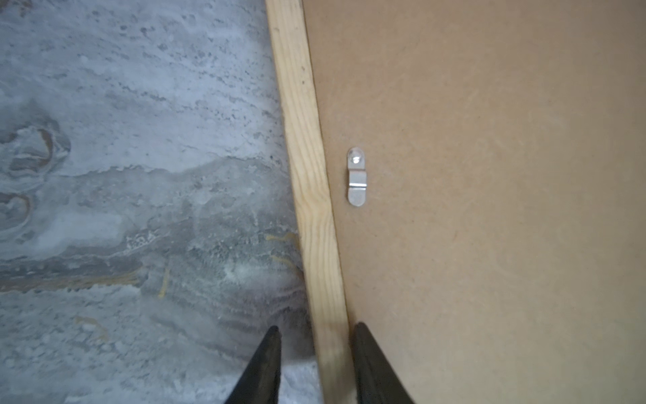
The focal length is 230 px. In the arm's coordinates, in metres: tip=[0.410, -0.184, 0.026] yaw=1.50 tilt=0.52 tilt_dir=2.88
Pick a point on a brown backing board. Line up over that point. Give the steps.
Brown backing board: at (488, 100)
Going straight down, the gripper lands at: (314, 338)
Gap right in the image ~ 0.088 m
Gap up in the image ~ 0.101 m
Image right, in the arm's axes = (cos(yaw), sin(yaw)) = (cos(1.50), sin(1.50)) = (0.071, 0.997)
Image up, in the arm's axes = (-sin(yaw), cos(yaw)) = (-0.997, 0.071)
Move = gap right * image right + gap up * image up = 0.088 * (0.071, 0.997) + 0.101 * (-0.997, 0.071) = (-0.094, 0.095) m
Goal = tip + move = (0.410, -0.184) + (-0.094, 0.095) = (0.316, -0.089) m
Distance to move = sqrt((-0.094)**2 + 0.095**2) = 0.134 m
Already lined up (within 0.02 m)? 0.134 >= 0.02, so no
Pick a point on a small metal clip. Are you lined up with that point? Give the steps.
Small metal clip: at (357, 177)
Going straight down, the gripper lands at: (314, 338)
Gap right in the image ~ 0.021 m
Gap up in the image ~ 0.064 m
Image right, in the arm's axes = (cos(yaw), sin(yaw)) = (cos(1.50), sin(1.50)) = (0.071, 0.997)
Image up, in the arm's axes = (-sin(yaw), cos(yaw)) = (-0.997, 0.071)
Move = gap right * image right + gap up * image up = 0.021 * (0.071, 0.997) + 0.064 * (-0.997, 0.071) = (-0.062, 0.025) m
Goal = tip + move = (0.410, -0.184) + (-0.062, 0.025) = (0.348, -0.159) m
Distance to move = sqrt((-0.062)**2 + 0.025**2) = 0.067 m
Lined up (within 0.02 m)? 0.067 >= 0.02, so no
